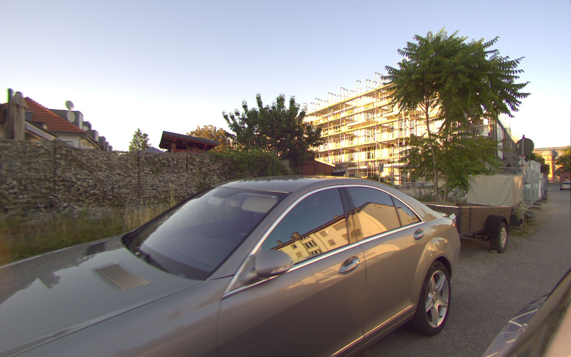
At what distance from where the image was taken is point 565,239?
24.0 ft

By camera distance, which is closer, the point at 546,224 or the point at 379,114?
the point at 546,224

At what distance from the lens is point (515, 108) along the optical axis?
10.3m

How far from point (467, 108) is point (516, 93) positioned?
1.46 meters

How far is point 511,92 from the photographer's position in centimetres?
990

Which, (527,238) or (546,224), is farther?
(546,224)

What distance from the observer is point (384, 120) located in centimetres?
3372

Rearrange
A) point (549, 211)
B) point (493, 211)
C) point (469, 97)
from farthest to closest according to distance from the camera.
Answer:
point (549, 211), point (469, 97), point (493, 211)

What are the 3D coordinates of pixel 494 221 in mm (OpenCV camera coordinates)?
(4384, 915, 6073)

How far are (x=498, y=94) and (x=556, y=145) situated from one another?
5186cm

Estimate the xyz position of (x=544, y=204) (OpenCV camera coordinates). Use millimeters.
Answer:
(15057, 1635, 16897)

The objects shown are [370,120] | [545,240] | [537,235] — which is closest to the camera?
[545,240]

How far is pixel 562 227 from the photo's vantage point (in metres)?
8.98

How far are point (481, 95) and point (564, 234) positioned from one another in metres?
4.43

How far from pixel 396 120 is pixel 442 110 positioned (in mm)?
22645

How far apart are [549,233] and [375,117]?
32471 millimetres

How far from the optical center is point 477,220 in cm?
567

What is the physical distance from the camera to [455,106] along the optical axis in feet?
31.5

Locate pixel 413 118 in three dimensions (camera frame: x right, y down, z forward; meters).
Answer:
(13.70, -5.68, 30.70)

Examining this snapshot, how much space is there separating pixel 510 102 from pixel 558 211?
671 cm

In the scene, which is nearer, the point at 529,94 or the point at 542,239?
the point at 542,239

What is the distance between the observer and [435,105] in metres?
10.3

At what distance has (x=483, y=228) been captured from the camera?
19.4 ft
